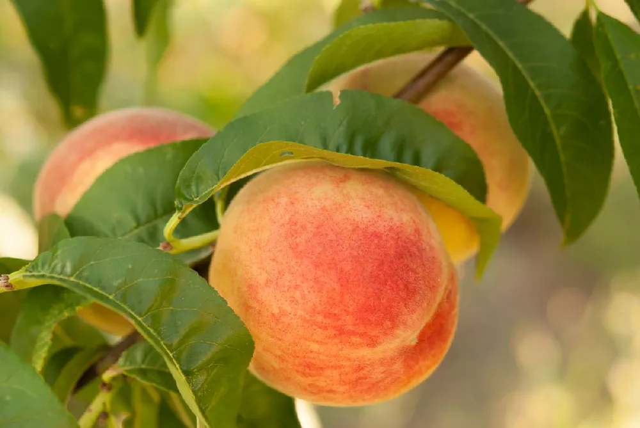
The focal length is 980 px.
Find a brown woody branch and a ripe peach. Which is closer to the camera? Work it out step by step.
Brown woody branch: pixel (107, 360), depth ~ 29.8 cm
Ripe peach: pixel (336, 281), depth ~ 25.4 cm
Depths: 25.4 < 29.8
Closer to the camera: ripe peach
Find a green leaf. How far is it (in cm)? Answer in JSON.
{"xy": [347, 137], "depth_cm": 27.1}
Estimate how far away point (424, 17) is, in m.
0.293
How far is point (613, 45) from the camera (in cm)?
27.9
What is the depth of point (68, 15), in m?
0.360
